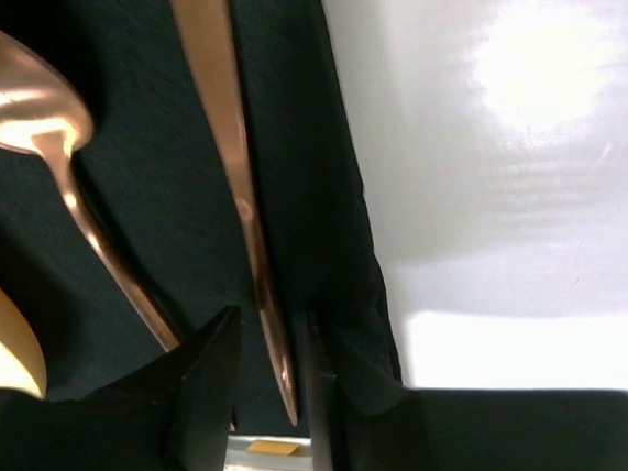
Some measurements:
(1) Q: lateral offset of the copper utensil seen at x=204, y=22 from the end effector's fingertips.
Solution: 11 millimetres left
(2) how much further does the gripper need to advance to be level with the copper utensil seen at x=204, y=22
Solution: 12 millimetres
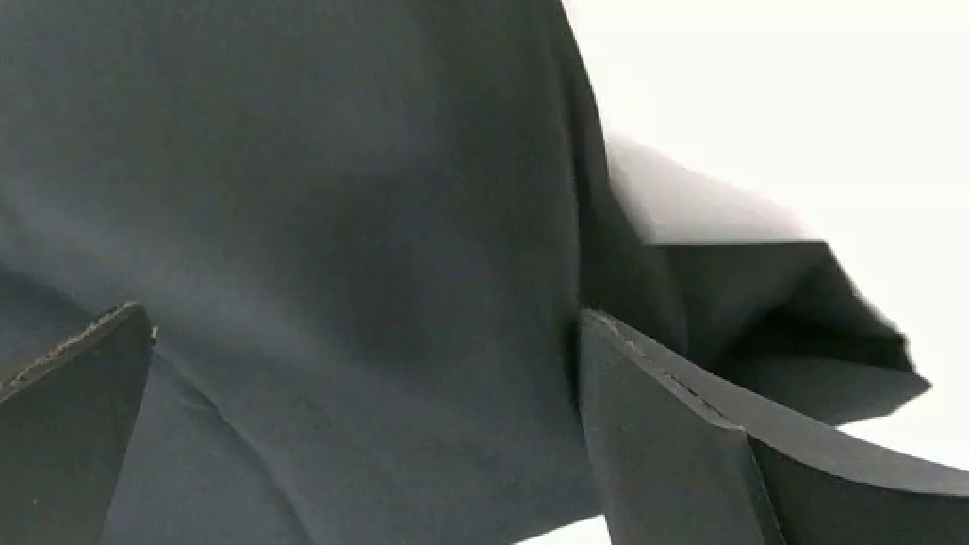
(3) Q: lateral offset of the cloth seen at x=215, y=55 from the end effector's fingertips.
Solution: 41 millimetres left
(4) how much further does the gripper need to advance to be level with the cloth seen at x=215, y=55
Solution: 84 millimetres
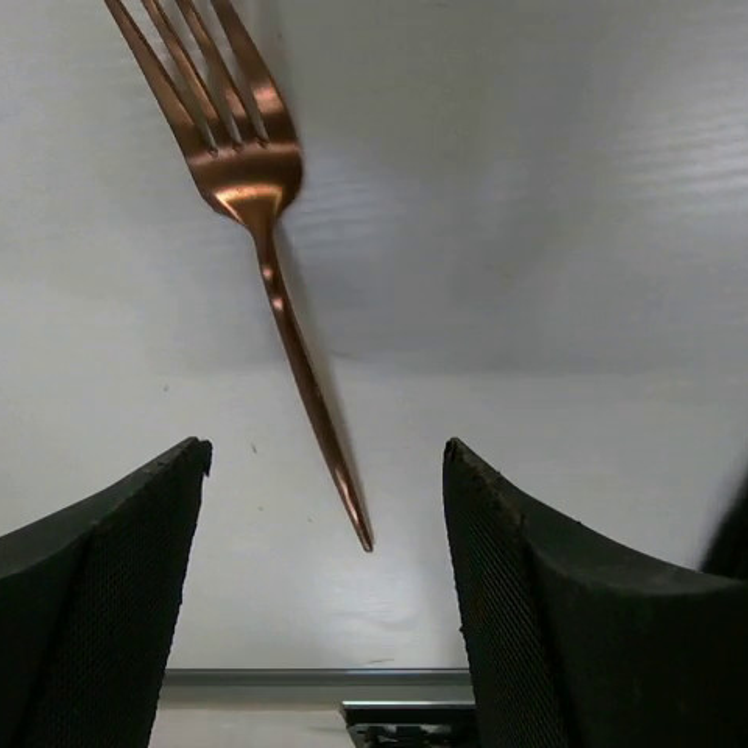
(5) Q: lateral offset of the fork from the end effector's fingertips.
Solution: 17 millimetres left
(6) how much further does the gripper need to advance to be level with the fork
Solution: 43 millimetres
